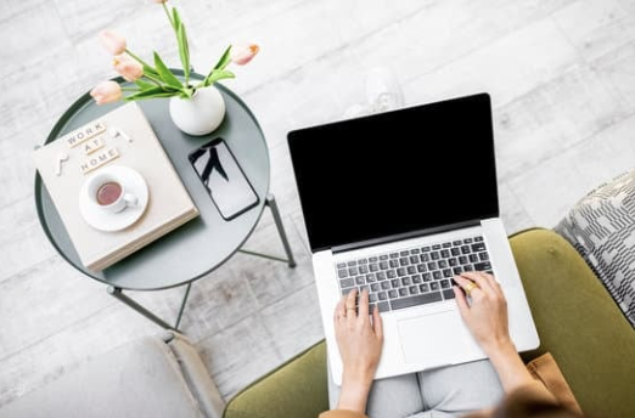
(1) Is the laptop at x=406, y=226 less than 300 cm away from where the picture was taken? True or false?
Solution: true
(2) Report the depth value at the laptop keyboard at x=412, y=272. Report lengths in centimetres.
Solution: 132.5 cm.
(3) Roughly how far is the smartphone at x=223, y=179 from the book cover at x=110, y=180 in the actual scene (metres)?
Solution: 0.206 m or so.
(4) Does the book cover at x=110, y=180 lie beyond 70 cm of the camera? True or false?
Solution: true
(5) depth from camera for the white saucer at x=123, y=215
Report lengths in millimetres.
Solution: About 1342 mm.
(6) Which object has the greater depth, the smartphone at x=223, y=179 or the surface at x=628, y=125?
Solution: The surface at x=628, y=125 is further away.
